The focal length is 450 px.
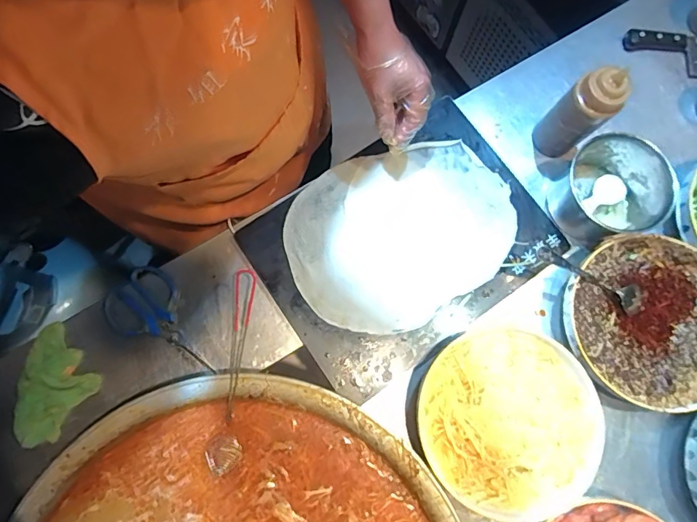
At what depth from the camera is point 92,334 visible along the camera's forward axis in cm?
63.8

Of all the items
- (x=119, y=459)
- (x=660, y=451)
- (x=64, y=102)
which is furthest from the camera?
(x=660, y=451)

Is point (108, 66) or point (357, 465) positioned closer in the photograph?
point (108, 66)

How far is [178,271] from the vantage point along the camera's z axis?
653mm

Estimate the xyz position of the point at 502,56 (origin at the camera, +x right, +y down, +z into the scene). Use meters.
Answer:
(0.409, -0.549, 1.190)

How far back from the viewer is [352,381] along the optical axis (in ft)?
2.048

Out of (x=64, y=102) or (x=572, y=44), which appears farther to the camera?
(x=572, y=44)

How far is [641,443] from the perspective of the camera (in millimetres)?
657

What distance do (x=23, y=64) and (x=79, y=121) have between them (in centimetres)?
5.1

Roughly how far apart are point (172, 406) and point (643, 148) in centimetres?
72.2

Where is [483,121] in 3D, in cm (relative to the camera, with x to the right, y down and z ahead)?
(22.0, -22.9, 73.1)

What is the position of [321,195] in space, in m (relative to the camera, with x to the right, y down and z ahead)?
(-0.040, -0.098, 0.665)

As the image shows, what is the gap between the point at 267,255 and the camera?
2.135 ft

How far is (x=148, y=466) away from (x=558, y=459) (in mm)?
512

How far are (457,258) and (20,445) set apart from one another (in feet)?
2.090

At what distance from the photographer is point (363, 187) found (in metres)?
0.673

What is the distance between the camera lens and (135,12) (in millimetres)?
253

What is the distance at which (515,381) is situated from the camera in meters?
0.618

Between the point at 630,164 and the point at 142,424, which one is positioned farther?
the point at 630,164

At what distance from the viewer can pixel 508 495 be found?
58.0 centimetres

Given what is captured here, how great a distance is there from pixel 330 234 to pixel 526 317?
32.1cm

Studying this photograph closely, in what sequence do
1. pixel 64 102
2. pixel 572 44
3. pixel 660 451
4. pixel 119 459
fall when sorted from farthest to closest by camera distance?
pixel 572 44 > pixel 660 451 > pixel 119 459 > pixel 64 102

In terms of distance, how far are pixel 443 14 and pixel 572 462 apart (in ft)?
3.973
